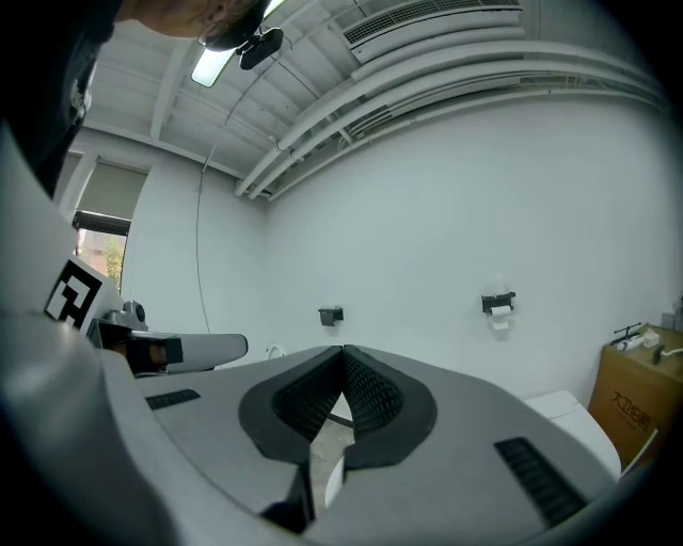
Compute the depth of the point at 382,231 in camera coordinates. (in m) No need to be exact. 1.15m
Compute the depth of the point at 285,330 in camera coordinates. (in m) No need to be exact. 1.71m
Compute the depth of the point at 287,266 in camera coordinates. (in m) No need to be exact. 1.77m
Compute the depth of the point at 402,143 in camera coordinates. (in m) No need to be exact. 1.09m
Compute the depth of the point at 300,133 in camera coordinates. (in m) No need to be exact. 1.13m
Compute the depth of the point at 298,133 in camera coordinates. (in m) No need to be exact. 1.13m
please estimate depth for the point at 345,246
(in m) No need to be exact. 1.33m
